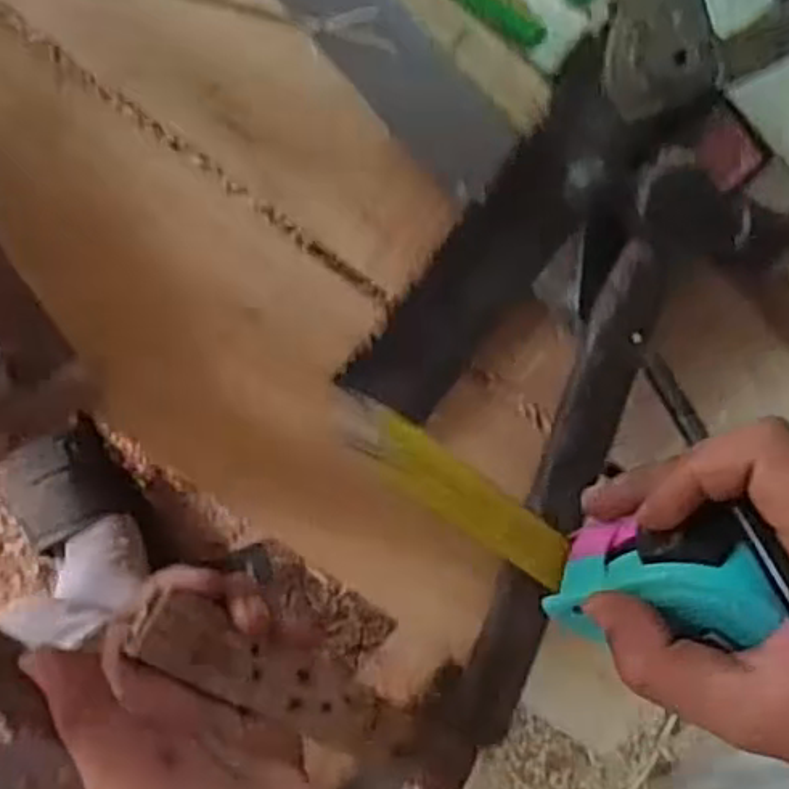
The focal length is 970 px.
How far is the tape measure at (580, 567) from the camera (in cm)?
33.0
